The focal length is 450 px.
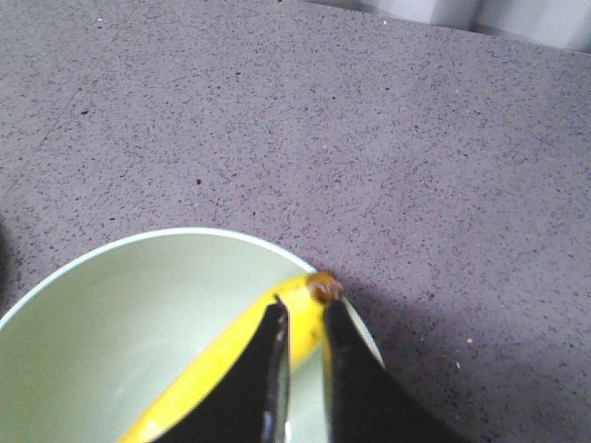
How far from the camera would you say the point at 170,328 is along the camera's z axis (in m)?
0.274

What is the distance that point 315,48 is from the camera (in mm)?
432

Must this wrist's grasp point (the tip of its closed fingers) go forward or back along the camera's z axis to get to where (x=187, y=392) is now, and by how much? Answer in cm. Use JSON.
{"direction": "forward", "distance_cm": 11.5}

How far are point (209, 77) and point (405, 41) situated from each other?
0.623ft

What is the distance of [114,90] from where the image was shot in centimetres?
40.8

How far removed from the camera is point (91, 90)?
0.408 m

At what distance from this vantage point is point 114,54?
1.412ft

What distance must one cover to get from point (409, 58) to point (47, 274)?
353mm

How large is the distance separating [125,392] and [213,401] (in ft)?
0.741

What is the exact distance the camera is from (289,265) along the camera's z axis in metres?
0.226

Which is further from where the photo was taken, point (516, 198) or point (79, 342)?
point (516, 198)

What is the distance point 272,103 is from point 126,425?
0.880ft

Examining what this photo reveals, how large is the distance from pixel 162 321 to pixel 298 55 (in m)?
0.276

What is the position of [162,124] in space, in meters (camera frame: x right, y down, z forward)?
(-0.117, -0.075, 0.389)

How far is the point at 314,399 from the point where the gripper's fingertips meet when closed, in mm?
148

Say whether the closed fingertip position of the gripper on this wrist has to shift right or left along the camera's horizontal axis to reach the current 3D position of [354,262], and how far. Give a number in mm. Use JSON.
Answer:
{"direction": "right", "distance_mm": 39}

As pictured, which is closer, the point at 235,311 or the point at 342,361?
the point at 342,361

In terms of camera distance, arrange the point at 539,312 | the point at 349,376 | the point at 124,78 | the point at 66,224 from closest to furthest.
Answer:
1. the point at 349,376
2. the point at 539,312
3. the point at 66,224
4. the point at 124,78

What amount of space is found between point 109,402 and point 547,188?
0.340 meters

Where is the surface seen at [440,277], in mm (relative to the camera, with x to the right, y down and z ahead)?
(99, 46, 320)

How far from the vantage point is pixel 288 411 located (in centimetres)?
9.2

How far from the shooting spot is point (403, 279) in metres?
0.320

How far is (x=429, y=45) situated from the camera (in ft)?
1.418

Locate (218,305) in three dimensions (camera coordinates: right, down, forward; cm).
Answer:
(-4.8, 5.6, 26.9)

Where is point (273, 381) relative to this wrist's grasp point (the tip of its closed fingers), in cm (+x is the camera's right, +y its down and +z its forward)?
(-0.5, -0.2, -3.8)

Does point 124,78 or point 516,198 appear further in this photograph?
point 124,78

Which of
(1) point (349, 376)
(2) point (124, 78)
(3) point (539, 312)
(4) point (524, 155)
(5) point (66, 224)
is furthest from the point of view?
(2) point (124, 78)
